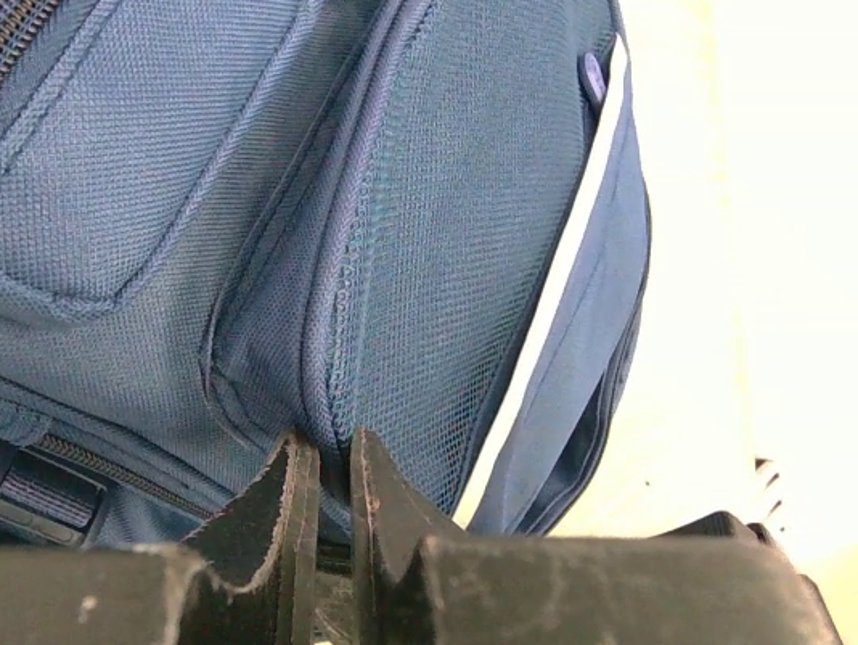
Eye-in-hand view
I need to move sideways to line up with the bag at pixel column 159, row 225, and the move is 3.6 centimetres left.
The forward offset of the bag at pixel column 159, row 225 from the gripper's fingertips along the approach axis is 2.8 centimetres.
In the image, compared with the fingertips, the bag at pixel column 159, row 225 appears higher.
